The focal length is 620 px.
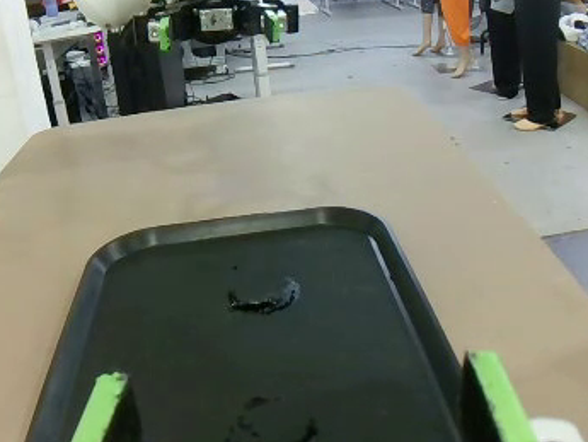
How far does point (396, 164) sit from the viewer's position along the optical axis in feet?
2.183

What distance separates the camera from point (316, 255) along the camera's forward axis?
49.8 cm

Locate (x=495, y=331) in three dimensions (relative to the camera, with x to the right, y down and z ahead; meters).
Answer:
(0.131, 0.072, 0.386)

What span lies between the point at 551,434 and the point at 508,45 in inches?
158.10

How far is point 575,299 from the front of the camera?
40.2 centimetres

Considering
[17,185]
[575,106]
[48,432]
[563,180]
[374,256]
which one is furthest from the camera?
[575,106]

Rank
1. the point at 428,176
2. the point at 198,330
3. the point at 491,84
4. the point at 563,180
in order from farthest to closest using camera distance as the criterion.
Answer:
the point at 491,84 → the point at 563,180 → the point at 428,176 → the point at 198,330

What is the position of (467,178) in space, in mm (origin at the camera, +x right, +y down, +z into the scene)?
(177, -41, 615)

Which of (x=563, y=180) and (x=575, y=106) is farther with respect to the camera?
(x=575, y=106)

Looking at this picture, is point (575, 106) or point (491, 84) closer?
point (575, 106)

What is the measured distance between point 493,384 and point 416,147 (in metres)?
0.613

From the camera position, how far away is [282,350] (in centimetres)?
39.8

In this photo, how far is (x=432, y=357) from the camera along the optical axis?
0.373 metres

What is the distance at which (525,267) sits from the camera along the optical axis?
1.465 ft

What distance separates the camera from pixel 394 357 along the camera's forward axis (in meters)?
0.378

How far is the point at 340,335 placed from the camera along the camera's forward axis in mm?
405

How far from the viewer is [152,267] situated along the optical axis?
50.8cm

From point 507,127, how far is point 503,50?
2.307 feet

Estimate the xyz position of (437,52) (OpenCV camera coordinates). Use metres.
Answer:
(1.207, -1.382, 4.951)

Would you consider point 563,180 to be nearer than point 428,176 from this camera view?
No

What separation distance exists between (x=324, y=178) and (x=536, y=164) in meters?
2.510

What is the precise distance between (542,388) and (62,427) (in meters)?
0.282

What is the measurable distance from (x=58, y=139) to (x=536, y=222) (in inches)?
79.86
